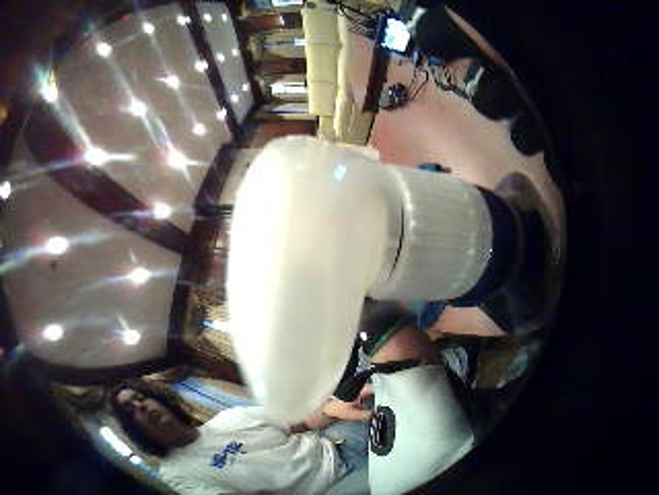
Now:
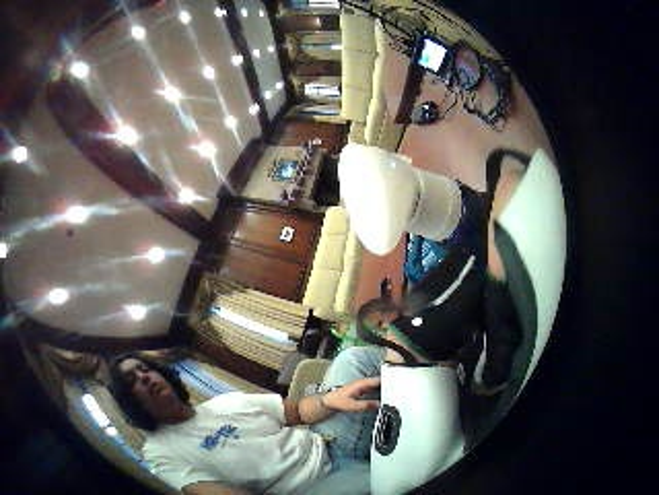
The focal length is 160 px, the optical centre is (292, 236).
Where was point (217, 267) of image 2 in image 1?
[203, 279]
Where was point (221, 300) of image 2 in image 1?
[212, 312]
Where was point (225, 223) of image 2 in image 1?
[205, 234]
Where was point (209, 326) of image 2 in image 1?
[205, 341]
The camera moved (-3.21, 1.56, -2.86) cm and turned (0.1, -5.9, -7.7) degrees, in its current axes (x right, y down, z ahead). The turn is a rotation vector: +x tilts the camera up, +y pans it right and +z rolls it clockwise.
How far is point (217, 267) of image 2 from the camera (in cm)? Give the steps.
In image 1: (203, 279)
Lens distortion: too large to triangulate
Estimated depth ≈ 407.3 cm
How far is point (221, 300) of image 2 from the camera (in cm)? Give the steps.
In image 1: (212, 312)
Lens distortion: too large to triangulate
Estimated depth ≈ 366.8 cm
